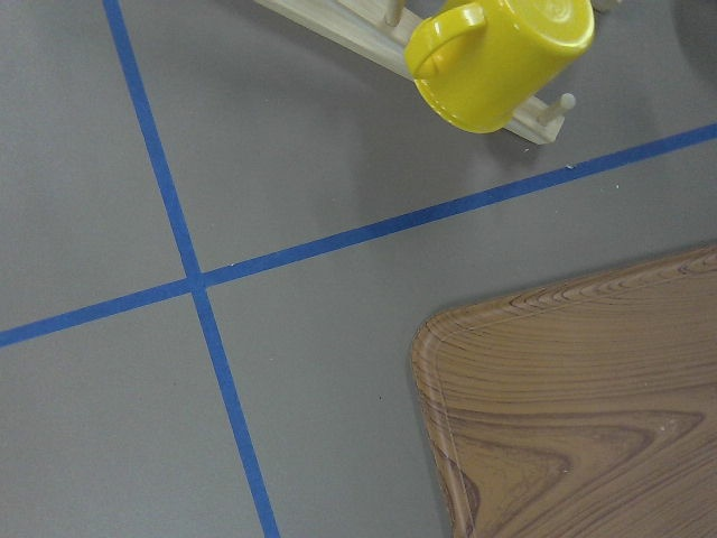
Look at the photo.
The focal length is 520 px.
camera-to-point (437,152) distance (mm)	351
farther item, point (365,118) vs point (412,26)	point (365,118)
point (173,413) vs point (430,62) farther	point (173,413)
